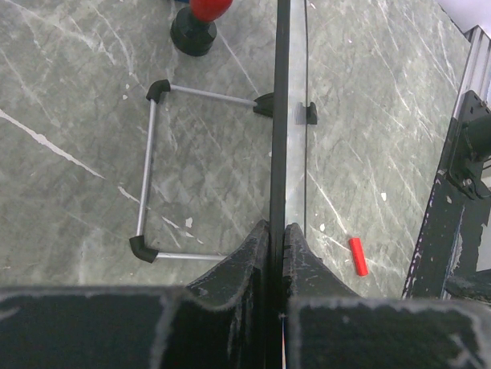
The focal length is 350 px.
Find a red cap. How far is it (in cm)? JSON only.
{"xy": [355, 243], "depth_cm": 38.2}
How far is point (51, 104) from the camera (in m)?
0.27
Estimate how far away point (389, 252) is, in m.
0.41
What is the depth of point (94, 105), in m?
0.28
